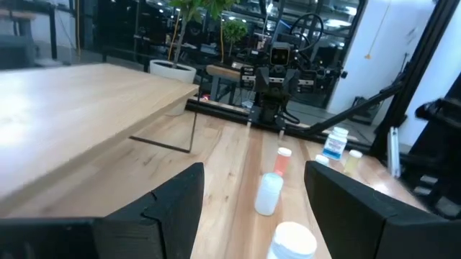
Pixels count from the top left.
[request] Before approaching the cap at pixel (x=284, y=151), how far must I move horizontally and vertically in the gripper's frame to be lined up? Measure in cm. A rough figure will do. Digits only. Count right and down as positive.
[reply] 9, 14
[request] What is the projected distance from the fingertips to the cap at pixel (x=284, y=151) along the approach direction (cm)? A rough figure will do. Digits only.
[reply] 33
